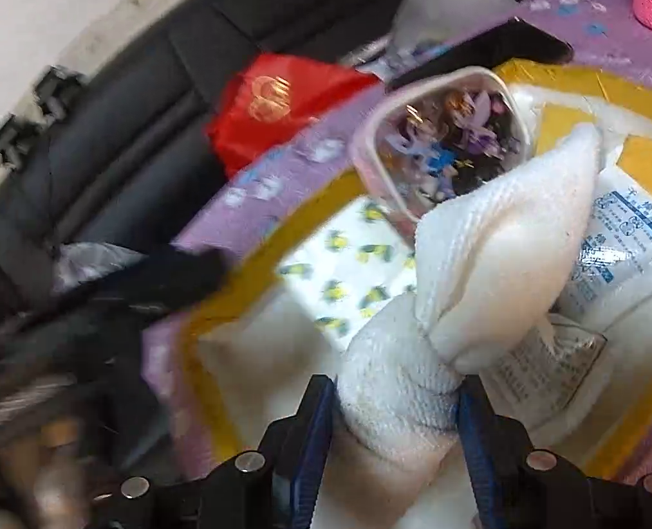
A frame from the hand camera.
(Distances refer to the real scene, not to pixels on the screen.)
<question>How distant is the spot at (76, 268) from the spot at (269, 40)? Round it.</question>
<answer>around 79 cm</answer>
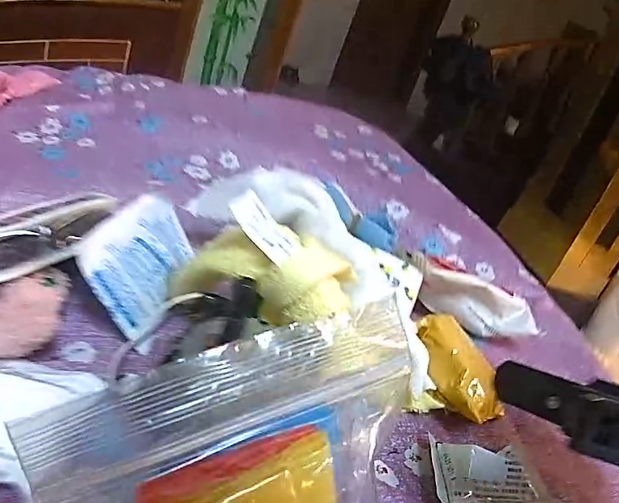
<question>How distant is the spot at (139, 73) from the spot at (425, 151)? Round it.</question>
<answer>around 255 cm</answer>
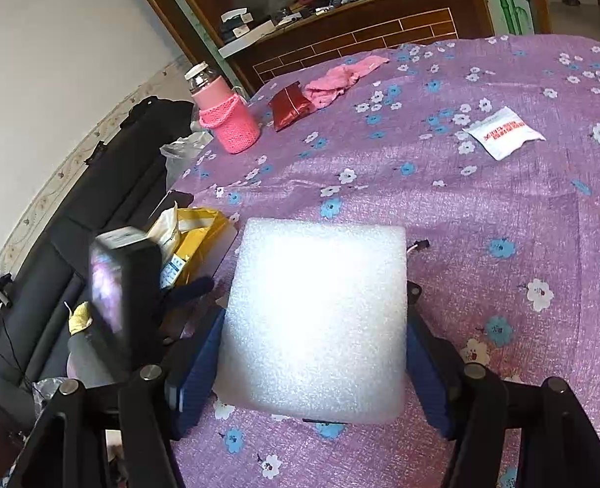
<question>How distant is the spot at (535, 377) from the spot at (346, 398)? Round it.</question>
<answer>around 14 cm</answer>
